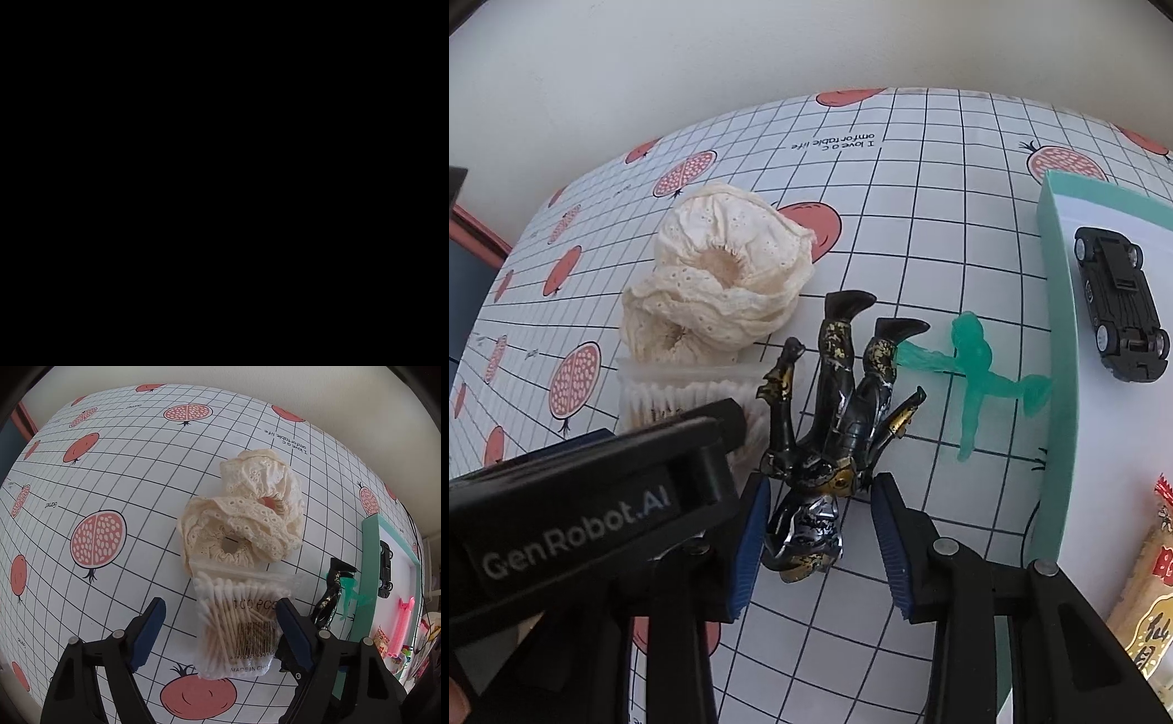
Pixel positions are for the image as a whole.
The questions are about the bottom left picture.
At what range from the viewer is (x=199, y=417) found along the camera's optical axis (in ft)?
0.588

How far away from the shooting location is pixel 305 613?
14.2 centimetres

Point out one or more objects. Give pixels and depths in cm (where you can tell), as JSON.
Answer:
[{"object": "black toy car", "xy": [385, 570]}, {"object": "tablecloth", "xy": [110, 476], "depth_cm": 14.7}, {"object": "teal-rimmed tray", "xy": [370, 564]}, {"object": "pink coil", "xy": [401, 628]}]

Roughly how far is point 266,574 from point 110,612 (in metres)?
0.135

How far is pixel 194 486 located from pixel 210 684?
7.32 inches

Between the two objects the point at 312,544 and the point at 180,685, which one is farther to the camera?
the point at 312,544

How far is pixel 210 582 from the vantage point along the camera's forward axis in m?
0.105

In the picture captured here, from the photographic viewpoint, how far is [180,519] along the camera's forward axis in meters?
0.119

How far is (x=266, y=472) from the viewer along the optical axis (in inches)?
4.05

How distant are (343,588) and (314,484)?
12.7cm

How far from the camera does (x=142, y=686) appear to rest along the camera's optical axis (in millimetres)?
110

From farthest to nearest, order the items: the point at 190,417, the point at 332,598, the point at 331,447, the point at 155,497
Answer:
the point at 331,447 → the point at 190,417 → the point at 155,497 → the point at 332,598

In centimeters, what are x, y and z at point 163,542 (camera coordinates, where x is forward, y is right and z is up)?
(14.0, -4.8, 1.1)

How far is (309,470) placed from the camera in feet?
0.587

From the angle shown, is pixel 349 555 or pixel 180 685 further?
pixel 349 555

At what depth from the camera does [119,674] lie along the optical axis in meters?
0.045

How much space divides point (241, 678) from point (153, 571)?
12.4cm

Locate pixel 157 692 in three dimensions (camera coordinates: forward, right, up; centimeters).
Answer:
(11.1, -5.8, -12.7)
